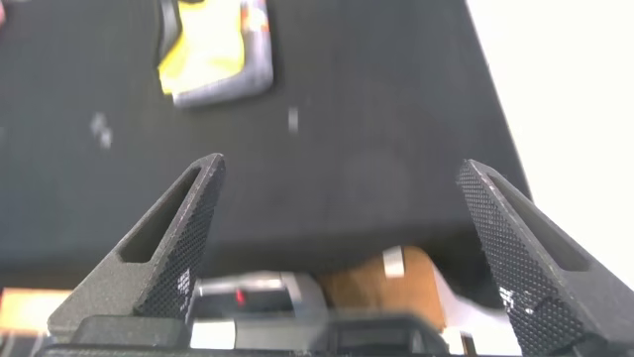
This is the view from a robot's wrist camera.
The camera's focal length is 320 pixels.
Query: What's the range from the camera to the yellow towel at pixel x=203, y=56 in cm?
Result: 45.8 centimeters.
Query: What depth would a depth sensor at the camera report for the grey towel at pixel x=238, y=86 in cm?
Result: 49.1 centimeters.
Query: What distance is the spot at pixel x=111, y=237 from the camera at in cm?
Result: 45.9 centimeters.
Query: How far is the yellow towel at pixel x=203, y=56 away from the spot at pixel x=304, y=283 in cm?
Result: 34.7 centimeters.
